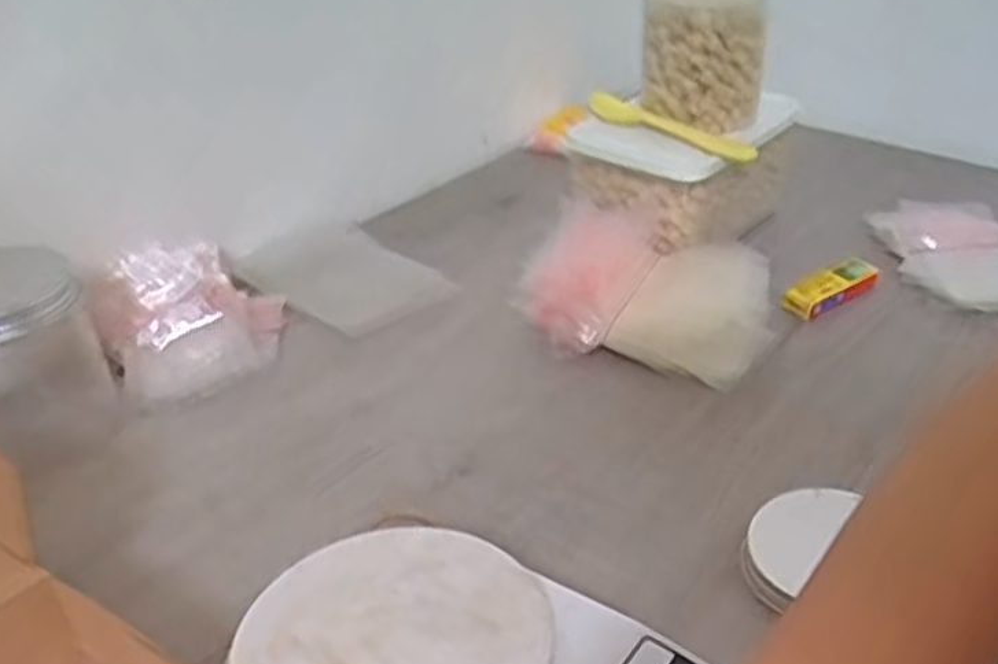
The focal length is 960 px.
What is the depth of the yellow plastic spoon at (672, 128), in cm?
71.9
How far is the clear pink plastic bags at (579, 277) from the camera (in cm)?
67.2
